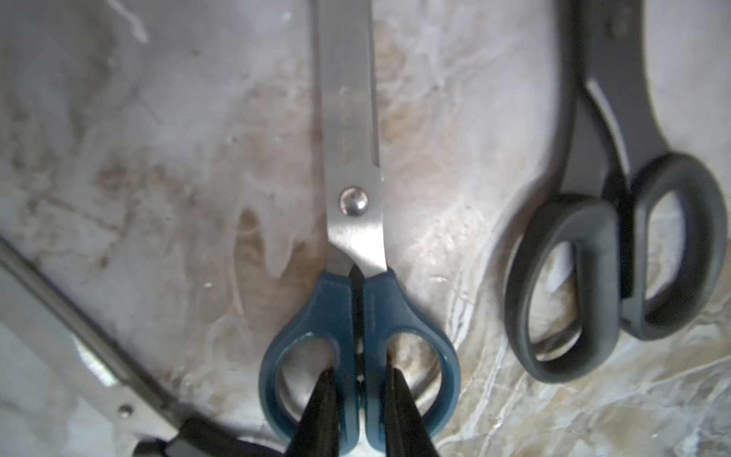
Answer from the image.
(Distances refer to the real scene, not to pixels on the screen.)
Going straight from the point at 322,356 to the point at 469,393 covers 60 mm.
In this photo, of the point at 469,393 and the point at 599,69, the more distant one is the point at 469,393.
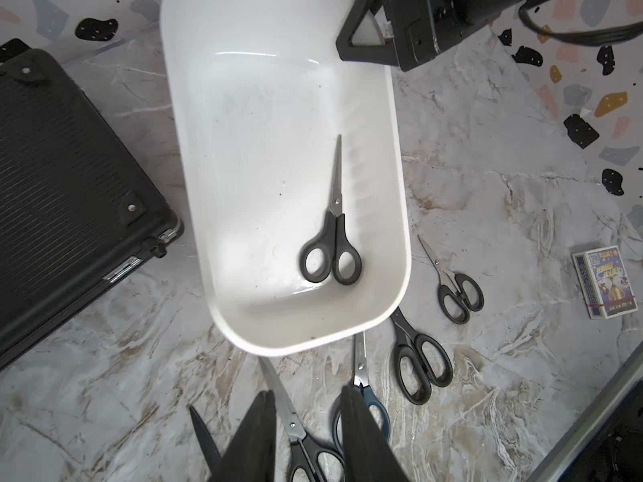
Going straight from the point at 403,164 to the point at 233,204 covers 239 mm.
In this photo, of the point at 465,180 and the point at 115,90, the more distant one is the point at 465,180.
